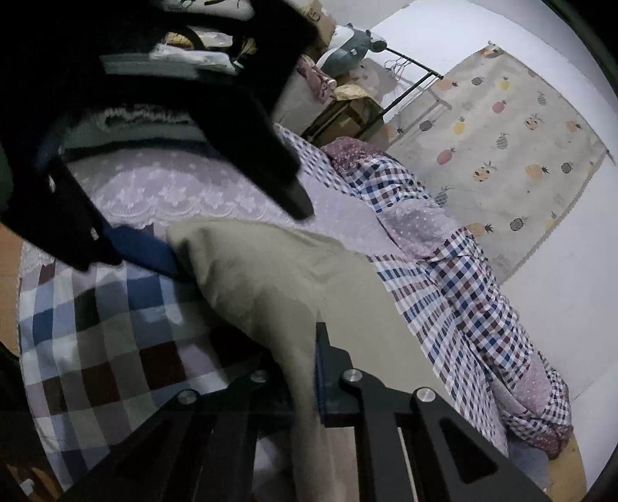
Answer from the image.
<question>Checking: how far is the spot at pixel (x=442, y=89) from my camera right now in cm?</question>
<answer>103.3 cm.</answer>
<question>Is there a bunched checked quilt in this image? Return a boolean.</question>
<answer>True</answer>
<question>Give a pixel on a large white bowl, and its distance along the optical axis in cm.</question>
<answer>I can't spot any large white bowl.</answer>
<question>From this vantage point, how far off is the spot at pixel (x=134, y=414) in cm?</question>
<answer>7.8 cm.</answer>
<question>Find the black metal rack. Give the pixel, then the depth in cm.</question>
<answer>(x=410, y=90), 104.0 cm</answer>
